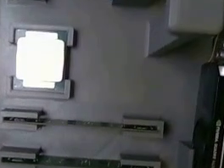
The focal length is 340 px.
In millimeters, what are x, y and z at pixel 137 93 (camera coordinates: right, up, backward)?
(23, -9, -311)

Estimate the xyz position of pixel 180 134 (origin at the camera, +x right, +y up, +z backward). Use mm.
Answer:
(63, -47, -311)

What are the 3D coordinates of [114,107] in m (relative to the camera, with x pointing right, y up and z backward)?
(0.002, -0.022, -0.311)

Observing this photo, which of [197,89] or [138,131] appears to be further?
[197,89]

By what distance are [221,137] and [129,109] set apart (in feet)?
0.314

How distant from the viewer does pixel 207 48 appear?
1.030 feet

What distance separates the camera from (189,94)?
1.024ft

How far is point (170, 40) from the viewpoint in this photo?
0.209 meters

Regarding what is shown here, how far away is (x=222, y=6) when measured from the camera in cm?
17.5

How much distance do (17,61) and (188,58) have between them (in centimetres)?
15.5

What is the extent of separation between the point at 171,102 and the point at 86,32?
102mm

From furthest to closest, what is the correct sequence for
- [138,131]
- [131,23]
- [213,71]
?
[131,23] → [138,131] → [213,71]

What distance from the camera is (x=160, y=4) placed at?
12.34 inches

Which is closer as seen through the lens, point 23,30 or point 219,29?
point 219,29

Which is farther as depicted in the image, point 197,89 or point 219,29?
point 197,89

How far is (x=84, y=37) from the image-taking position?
12.23 inches

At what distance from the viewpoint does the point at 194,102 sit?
12.28 inches

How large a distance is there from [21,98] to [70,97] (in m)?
0.046

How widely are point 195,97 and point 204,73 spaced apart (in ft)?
0.145

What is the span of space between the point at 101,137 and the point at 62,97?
0.053 meters

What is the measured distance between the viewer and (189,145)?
295 millimetres

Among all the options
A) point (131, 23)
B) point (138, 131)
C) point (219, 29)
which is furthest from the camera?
point (131, 23)

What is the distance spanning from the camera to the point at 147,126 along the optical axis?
293 millimetres
